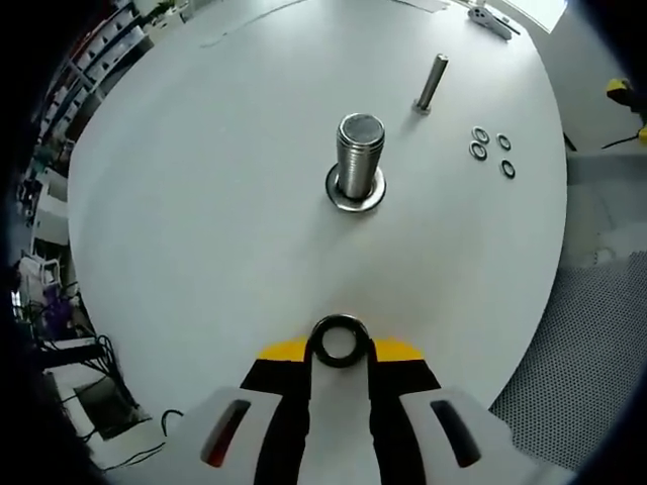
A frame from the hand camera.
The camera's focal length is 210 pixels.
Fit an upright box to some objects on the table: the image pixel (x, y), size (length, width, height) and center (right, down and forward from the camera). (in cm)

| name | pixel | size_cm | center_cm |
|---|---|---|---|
| large metal bolt | [356, 183] | [3.7, 2.6, 7.0] | [1.8, -3.7, 10.9] |

